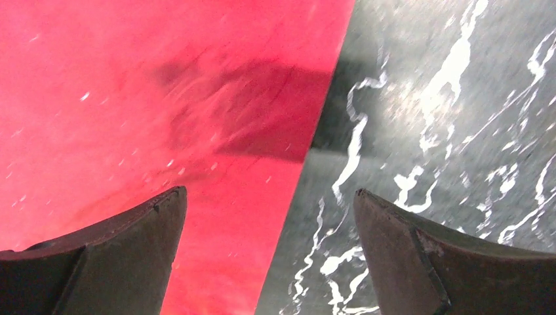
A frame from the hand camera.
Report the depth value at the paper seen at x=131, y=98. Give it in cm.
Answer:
The paper seen at x=131, y=98 is at a depth of 17.1 cm.
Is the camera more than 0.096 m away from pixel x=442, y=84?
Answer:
Yep
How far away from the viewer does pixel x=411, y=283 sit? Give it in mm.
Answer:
From the lens, pixel x=411, y=283 is about 89 mm away.
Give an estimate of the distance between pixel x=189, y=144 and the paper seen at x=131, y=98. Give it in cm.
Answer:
Going straight from pixel x=189, y=144 to the paper seen at x=131, y=98 covers 4.4 cm.
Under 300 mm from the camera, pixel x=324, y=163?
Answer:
Yep
